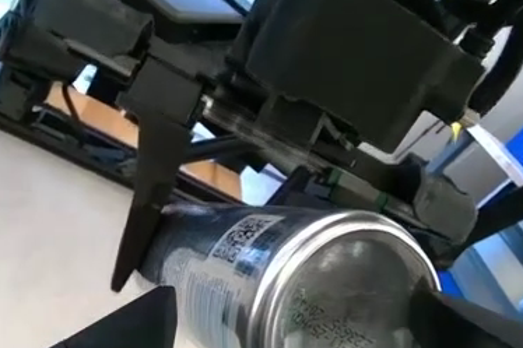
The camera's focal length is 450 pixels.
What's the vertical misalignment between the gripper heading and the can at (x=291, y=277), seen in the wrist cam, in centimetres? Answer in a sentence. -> To line the gripper up with the can in its own frame, it must move 1.2 centimeters up.
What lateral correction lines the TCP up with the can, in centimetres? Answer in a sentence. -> Laterally, the can lies away from the gripper tips by 0.3 centimeters to the left.
